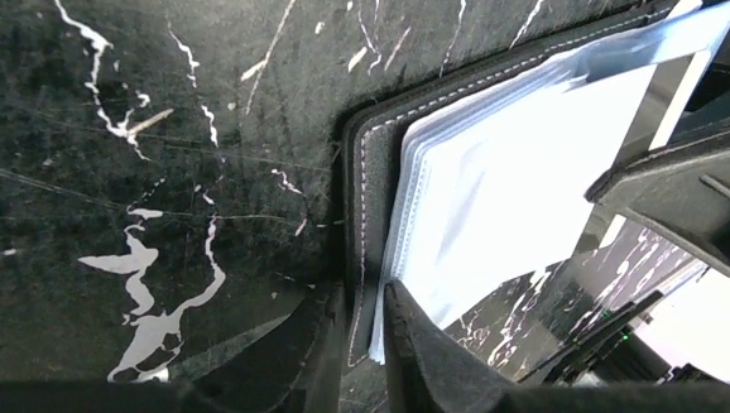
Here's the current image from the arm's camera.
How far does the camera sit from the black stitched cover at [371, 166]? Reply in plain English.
116mm.

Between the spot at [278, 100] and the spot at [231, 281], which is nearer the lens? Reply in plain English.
Should be the spot at [278, 100].

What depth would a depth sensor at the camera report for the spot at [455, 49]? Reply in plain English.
117mm from the camera.

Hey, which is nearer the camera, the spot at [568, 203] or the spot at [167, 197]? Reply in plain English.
The spot at [167, 197].

